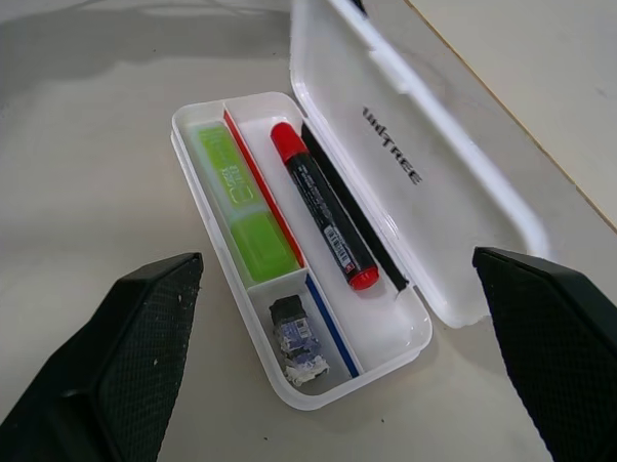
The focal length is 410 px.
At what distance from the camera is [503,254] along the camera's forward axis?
0.305ft

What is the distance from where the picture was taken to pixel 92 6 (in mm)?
317

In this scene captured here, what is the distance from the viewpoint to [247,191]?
0.246 metres

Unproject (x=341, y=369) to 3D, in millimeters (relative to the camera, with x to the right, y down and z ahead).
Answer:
(17, 70, 204)

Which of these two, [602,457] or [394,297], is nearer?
[602,457]

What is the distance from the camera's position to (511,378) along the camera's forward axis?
85 millimetres

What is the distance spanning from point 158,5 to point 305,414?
33.1 centimetres

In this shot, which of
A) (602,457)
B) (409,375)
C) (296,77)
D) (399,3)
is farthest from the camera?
(399,3)

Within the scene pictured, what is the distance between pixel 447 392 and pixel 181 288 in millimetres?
168

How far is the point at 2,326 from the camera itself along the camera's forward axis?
0.607 ft

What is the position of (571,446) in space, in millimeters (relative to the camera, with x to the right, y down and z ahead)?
(44, 36, 66)

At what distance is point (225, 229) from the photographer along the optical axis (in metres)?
0.233

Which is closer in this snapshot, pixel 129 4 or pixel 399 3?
pixel 129 4

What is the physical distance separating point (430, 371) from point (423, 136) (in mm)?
121

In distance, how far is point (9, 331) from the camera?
18.5cm

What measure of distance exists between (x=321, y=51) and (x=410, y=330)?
0.179 metres

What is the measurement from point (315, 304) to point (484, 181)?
0.346ft

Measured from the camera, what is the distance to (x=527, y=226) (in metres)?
0.155

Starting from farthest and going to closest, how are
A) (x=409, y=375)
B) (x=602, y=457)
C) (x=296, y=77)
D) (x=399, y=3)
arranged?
(x=399, y=3), (x=296, y=77), (x=409, y=375), (x=602, y=457)

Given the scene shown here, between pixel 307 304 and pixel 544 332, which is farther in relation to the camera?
pixel 307 304

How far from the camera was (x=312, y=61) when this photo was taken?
27.3cm

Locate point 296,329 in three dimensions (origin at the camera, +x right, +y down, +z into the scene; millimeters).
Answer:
(-6, 50, 203)

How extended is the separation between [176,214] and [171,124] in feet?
0.233
